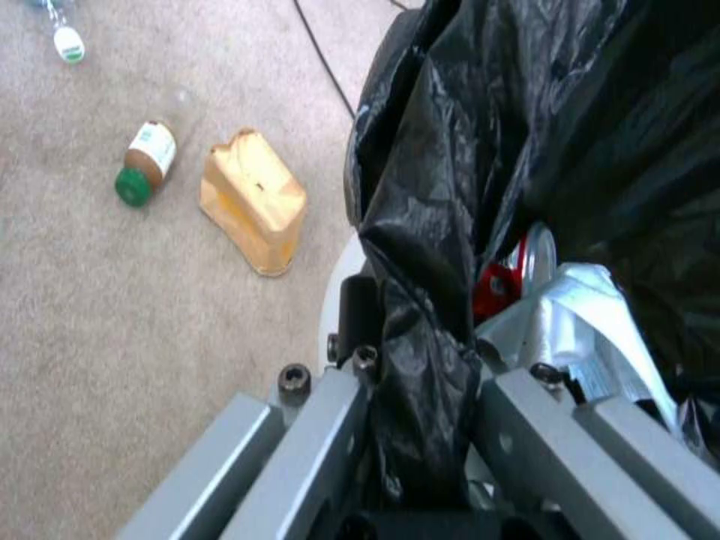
Q: At what distance from the camera does the tan box at (253, 199) appear? I need it in cm.
A: 51.1 centimeters
Q: Depth of the spot at pixel (447, 448) from the viewer? I need it in cm.
A: 8.6 centimeters
Q: I'd like to know which is nearer the camera: the spot at pixel (169, 181) or the spot at pixel (113, 519).
A: The spot at pixel (113, 519)
Q: Give the 3D distance separating the spot at pixel (180, 202) and the tan box at (253, 199). I need it in cm.
A: 12.2 centimeters
Q: What's the length of the vector from the spot at pixel (255, 279) to the spot at pixel (113, 519)? I need it in cm.
A: 27.2 centimeters
Q: Not the pixel distance, the real one: how far is the spot at pixel (245, 332) from the spot at pixel (447, 448)? I need it in cm.
A: 46.1 centimeters
Q: If I'm looking through this camera, how far away is the spot at pixel (255, 279)? I need it in cm.
A: 55.2 centimeters
Q: If you measured straight from the spot at pixel (169, 181) to the spot at pixel (449, 379) with a ruler, what would you get? I need it in cm.
A: 55.7 centimeters
